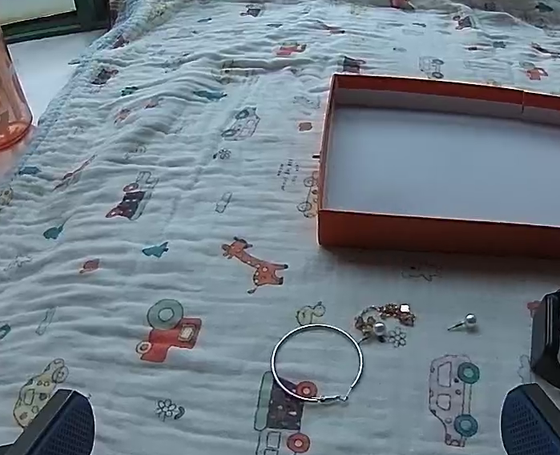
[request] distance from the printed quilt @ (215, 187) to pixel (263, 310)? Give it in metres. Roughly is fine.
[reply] They're about 0.12 metres apart.
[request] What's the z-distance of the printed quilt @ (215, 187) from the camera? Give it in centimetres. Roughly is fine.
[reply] That's 37 centimetres.
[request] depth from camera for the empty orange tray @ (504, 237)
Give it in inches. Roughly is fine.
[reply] Its depth is about 11 inches.
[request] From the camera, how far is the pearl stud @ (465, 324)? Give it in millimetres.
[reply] The depth is 269 millimetres.
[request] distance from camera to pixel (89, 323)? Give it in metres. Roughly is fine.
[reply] Its depth is about 0.28 metres.
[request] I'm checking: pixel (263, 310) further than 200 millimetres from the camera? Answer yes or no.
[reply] yes
